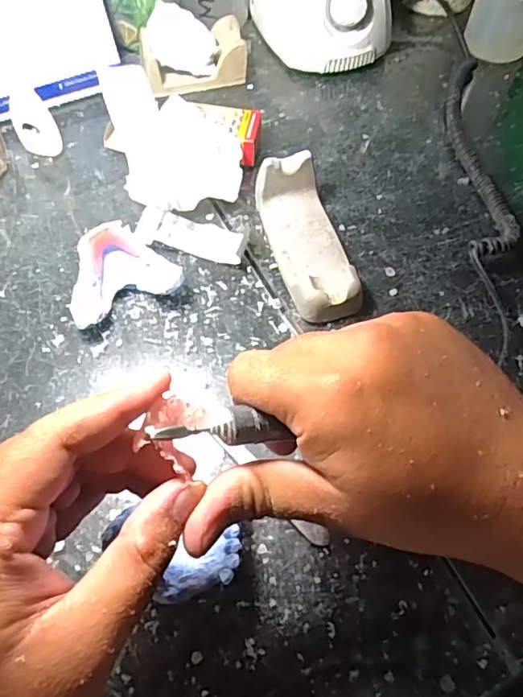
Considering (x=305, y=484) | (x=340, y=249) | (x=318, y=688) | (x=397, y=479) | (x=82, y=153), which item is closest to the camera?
(x=397, y=479)

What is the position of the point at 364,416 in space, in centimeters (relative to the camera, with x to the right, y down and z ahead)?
(3.8, 2.5, 19.9)

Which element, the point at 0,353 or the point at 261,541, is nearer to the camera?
the point at 261,541

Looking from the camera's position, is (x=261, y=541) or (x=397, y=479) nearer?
(x=397, y=479)

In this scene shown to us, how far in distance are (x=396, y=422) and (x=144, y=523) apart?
0.101 metres

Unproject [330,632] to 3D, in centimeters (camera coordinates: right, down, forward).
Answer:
(3.5, 14.4, 27.6)

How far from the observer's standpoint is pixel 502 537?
207mm

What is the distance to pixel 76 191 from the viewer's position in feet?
1.403

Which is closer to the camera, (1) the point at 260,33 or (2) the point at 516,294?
(2) the point at 516,294

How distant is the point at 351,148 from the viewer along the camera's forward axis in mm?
454

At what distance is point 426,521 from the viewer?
0.208 meters

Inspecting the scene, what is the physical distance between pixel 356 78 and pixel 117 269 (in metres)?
0.302

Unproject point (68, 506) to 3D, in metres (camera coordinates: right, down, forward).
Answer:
(-0.082, 0.067, 0.231)

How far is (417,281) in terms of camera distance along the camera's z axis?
1.275ft

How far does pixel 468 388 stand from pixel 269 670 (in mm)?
170

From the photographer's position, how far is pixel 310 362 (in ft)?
0.705

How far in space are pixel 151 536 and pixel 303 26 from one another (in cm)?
45.1

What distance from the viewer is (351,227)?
410 mm

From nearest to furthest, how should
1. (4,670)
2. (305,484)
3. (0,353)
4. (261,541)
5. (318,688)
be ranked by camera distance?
(4,670)
(305,484)
(318,688)
(261,541)
(0,353)

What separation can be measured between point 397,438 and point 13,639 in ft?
0.468

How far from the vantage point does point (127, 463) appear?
0.221 meters

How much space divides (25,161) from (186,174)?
0.145 metres

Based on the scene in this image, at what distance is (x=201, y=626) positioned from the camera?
0.276 m
